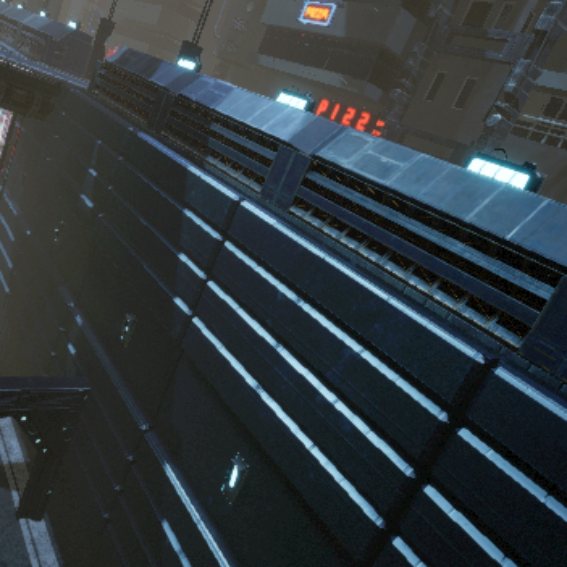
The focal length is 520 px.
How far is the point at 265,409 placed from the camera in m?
9.47

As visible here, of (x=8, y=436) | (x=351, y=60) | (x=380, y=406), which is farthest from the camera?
(x=351, y=60)

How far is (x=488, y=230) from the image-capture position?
24.7 ft

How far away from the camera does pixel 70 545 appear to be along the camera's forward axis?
1468cm

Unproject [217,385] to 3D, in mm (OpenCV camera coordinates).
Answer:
(-1397, 2045, 10516)

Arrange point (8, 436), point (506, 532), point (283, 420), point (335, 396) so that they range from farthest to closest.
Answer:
point (8, 436) > point (283, 420) > point (335, 396) > point (506, 532)

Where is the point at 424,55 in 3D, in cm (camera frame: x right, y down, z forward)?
(552, -916, 2085)

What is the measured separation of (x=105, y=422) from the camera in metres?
13.6

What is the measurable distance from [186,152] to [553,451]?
1038cm

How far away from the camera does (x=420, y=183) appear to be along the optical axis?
8570 millimetres

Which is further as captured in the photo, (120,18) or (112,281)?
(120,18)

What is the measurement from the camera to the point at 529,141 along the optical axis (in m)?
19.4

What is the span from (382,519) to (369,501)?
0.32 metres

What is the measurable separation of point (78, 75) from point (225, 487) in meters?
21.5

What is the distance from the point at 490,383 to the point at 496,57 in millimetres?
15773

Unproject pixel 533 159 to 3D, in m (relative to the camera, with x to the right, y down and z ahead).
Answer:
(8.92, -4.54, 19.24)

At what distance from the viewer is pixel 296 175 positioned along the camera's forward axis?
1021 centimetres

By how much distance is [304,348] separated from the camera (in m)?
8.98

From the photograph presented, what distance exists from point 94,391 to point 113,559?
428 centimetres

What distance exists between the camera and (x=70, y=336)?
52.2 ft

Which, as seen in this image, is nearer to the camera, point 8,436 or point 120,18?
point 8,436

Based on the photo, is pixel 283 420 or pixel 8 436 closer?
pixel 283 420

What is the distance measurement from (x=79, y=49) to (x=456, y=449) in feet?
79.9
